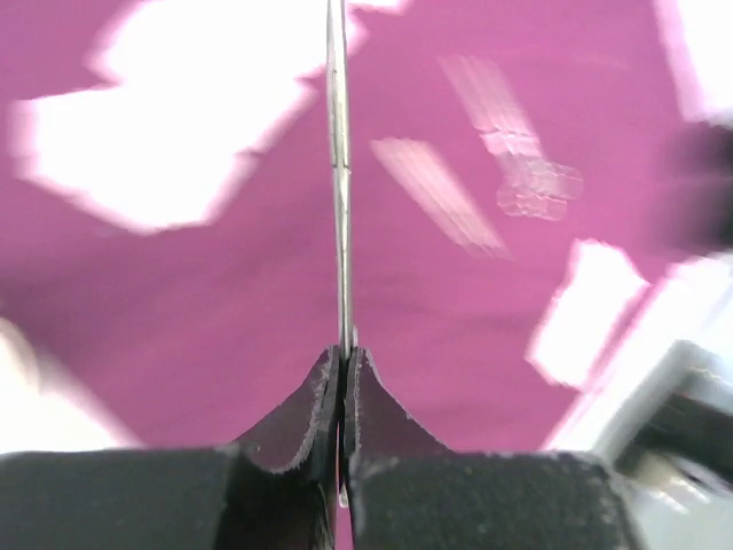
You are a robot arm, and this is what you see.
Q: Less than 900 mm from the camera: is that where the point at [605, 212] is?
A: Yep
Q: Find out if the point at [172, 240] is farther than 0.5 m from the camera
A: Nope
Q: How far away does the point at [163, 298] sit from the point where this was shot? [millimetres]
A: Somewhere near 228 mm.
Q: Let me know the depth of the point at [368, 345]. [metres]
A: 0.284 m from the camera.
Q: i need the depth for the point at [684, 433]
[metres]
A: Its depth is about 0.454 m.
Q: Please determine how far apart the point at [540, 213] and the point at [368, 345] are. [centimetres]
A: They're about 16.8 cm apart.
